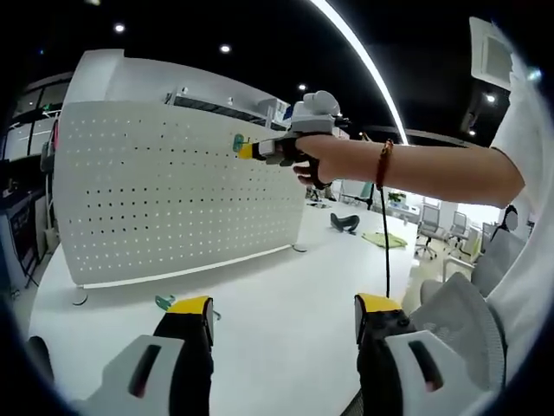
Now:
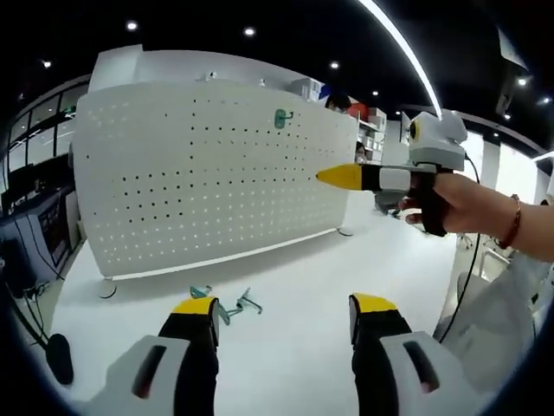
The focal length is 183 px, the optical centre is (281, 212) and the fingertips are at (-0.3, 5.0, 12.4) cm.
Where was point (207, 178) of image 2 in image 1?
[171, 196]
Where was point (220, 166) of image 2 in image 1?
[183, 185]
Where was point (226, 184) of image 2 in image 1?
[187, 201]
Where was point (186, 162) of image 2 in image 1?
[153, 179]
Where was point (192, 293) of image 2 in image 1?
[158, 301]
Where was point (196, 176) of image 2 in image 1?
[162, 193]
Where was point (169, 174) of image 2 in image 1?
[138, 190]
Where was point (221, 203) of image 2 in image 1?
[182, 219]
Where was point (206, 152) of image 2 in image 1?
[171, 171]
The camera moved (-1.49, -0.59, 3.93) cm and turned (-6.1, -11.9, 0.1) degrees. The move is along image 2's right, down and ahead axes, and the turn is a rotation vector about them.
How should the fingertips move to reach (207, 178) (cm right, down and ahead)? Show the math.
In image 1: (171, 196)
Lens distortion: too large to triangulate
Estimated depth ≈ 31.7 cm
Right of the camera ≈ -13.7 cm
Down from the camera ≈ -6.1 cm
Offset = (right, down, depth) - fingertips = (-13.7, -6.1, 31.7) - (-0.3, 5.0, 12.4) = (-13.4, -11.1, 19.3) cm
If I closed now, would that point be between the fingertips? no
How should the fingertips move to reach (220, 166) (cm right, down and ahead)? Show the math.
In image 1: (183, 185)
Lens distortion: too large to triangulate
Estimated depth ≈ 32.3 cm
Right of the camera ≈ -11.4 cm
Down from the camera ≈ -8.5 cm
Offset = (right, down, depth) - fingertips = (-11.4, -8.5, 32.3) - (-0.3, 5.0, 12.4) = (-11.1, -13.5, 19.9) cm
If I closed now, would that point be between the fingertips? no
